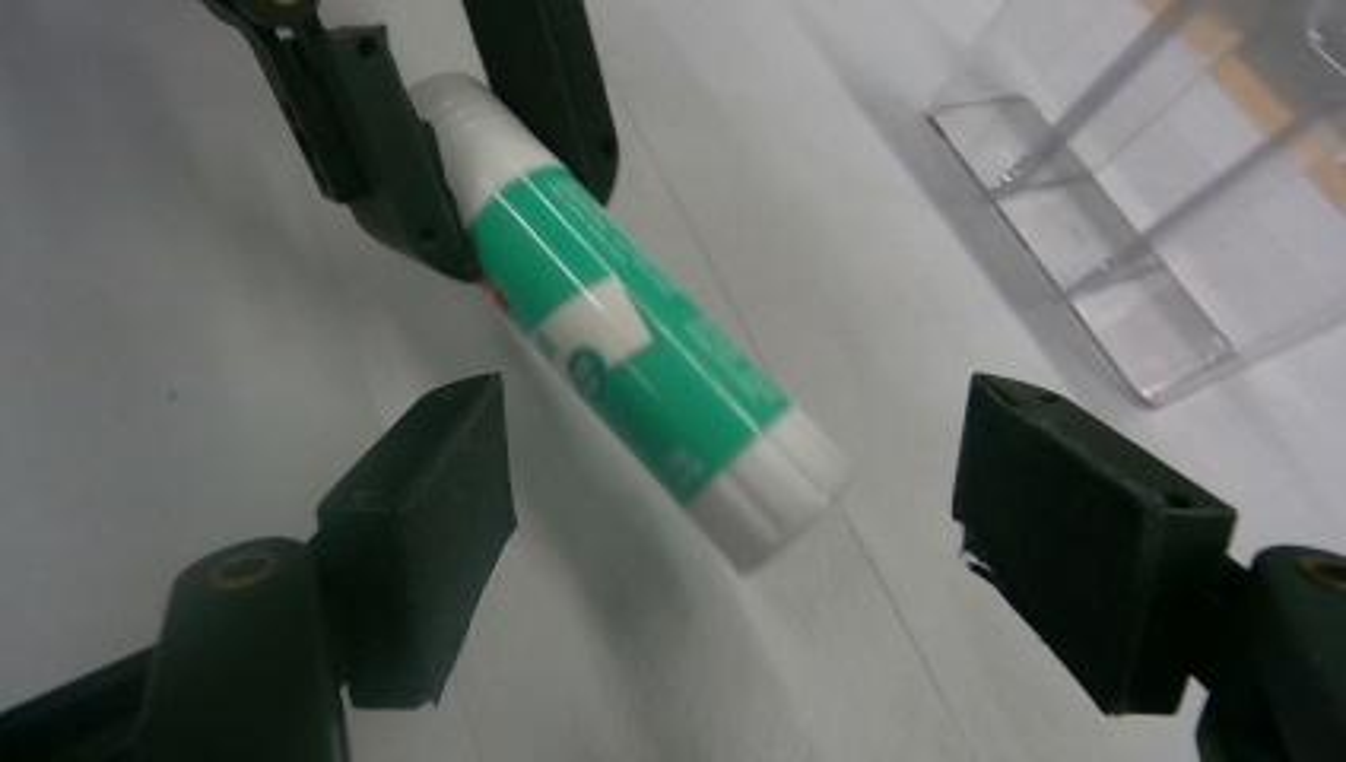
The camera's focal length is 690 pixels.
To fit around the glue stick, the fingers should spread 23 mm.
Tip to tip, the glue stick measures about 86 mm.
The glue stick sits 104 mm from the camera.
